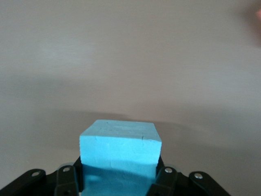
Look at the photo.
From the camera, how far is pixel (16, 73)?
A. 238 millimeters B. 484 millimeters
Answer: A
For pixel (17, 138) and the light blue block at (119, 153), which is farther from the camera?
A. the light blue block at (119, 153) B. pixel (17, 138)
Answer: B
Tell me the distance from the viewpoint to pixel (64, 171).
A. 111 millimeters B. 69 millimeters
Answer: A
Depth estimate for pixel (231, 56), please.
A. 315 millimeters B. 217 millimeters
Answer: B
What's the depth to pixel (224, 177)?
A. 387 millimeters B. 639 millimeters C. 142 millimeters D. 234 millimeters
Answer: D
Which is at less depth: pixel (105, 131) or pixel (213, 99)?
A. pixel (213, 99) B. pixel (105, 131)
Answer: B
